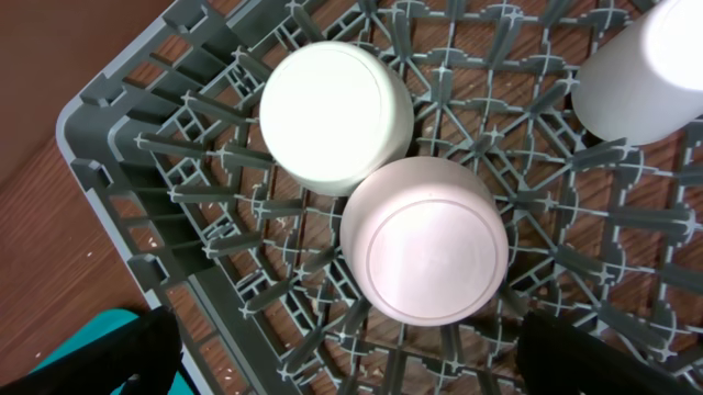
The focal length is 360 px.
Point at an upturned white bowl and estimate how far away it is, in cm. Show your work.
Pixel: (424, 241)
Edge pixels: (386, 165), (463, 317)
Apparent size = √((463 − 386)² + (317 − 165)²) = 170 px
Physical size ≈ 11.0 cm
Distance = focal length × physical size / apparent size = 360 × 11.0 / 170 = 23.3 cm
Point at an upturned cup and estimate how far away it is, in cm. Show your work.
Pixel: (334, 115)
Edge pixels: (291, 54), (374, 171)
Apparent size = √((374 − 291)² + (171 − 54)²) = 143 px
Physical size ≈ 9.9 cm
Distance = focal length × physical size / apparent size = 360 × 9.9 / 143 = 24.9 cm
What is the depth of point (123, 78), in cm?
28.5
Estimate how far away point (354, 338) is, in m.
0.31
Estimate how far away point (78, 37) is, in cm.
34.6
